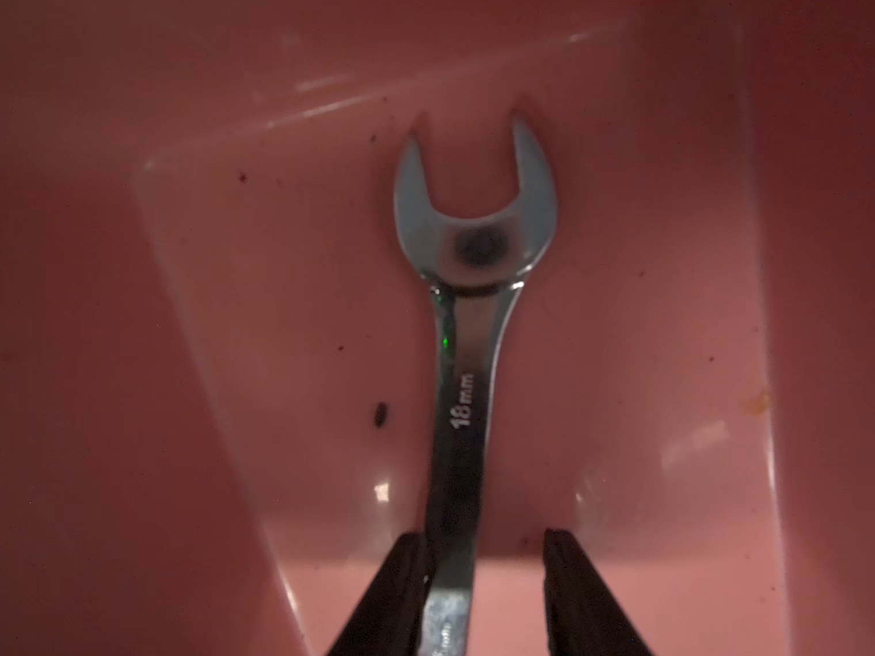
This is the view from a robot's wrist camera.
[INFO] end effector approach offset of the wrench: 0.03 meters.
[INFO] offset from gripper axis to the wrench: 0.00 meters to the right, 0.06 meters up.
